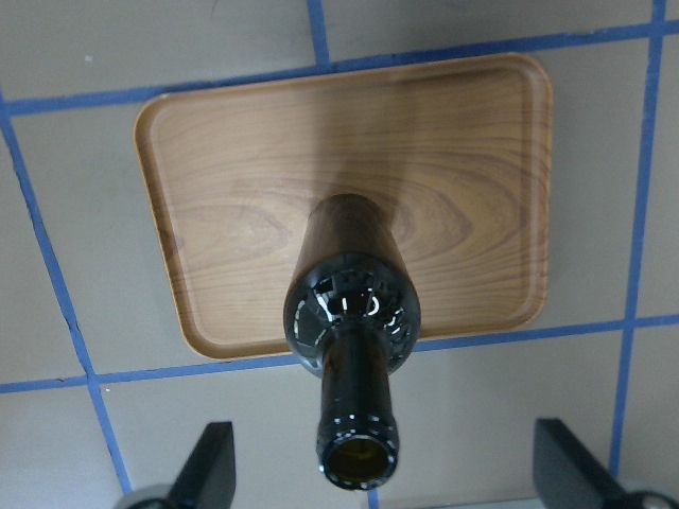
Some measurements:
Sideways move to line up with the tray at [444, 142], please. Answer in millimeters.
Answer:
Right 65mm
In image space from the wrist cam, does the gripper go up or down toward the tray at [444, 142]?
Answer:
Up
How far must you still advance to be level with the tray at [444, 142] in millimeters?
Answer:
229mm
